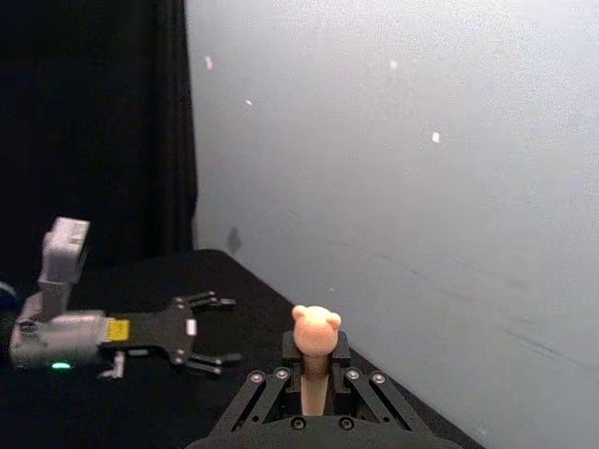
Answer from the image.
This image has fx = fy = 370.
Operator: Compute the depth of the point at (127, 242) in camera coordinates. Use centimeters. Number only.
Robot: 98.5
Operator: Compute the depth of the point at (168, 330) in camera coordinates. Use centimeters. Number only.
Robot: 41.0
Operator: Compute the depth of the point at (19, 125) in camera coordinates. Use centimeters. Number only.
Robot: 78.7
Operator: Compute the depth of the point at (432, 412) in camera coordinates. Use centimeters. Number only.
Robot: 49.6
Operator: Compute the depth of the point at (138, 200) in camera coordinates. Use centimeters. Number only.
Robot: 97.4
Operator: Compute the depth of the point at (20, 95) in camera coordinates. Use centimeters. Number only.
Robot: 77.4
Operator: How much is the distance from the point at (168, 330) to the point at (432, 412) in centimeters? Number only.
Robot: 36.6
Operator: Less than 40 cm between the lens and the point at (341, 276)?
Robot: no
